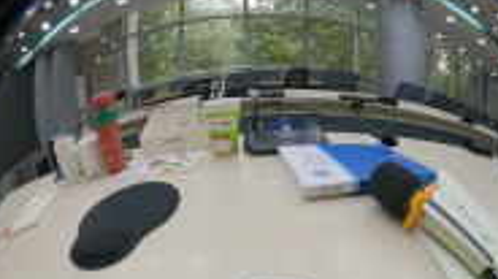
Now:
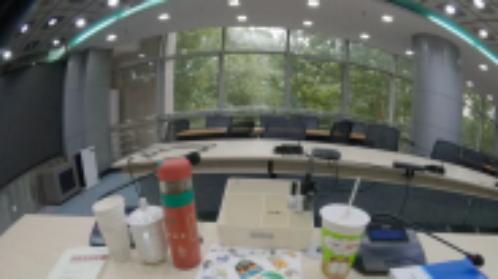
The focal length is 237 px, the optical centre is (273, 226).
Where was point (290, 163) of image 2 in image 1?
hidden
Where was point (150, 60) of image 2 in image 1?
[113, 42]
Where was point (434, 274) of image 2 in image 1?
[329, 150]
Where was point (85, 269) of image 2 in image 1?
[47, 196]
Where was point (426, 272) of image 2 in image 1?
[320, 148]
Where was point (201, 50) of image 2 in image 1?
[164, 23]
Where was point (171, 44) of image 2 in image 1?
[132, 23]
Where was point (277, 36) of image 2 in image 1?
[240, 1]
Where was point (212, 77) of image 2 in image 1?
[177, 47]
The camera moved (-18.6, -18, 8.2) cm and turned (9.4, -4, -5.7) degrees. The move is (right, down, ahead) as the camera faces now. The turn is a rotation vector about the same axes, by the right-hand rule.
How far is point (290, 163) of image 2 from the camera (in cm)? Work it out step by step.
Same point in image 1: hidden, so can't triangulate
Depth ≈ 153.0 cm
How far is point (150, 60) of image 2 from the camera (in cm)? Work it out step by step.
Same point in image 1: (113, 42)
Lens distortion: too large to triangulate
Depth ≈ 359.2 cm
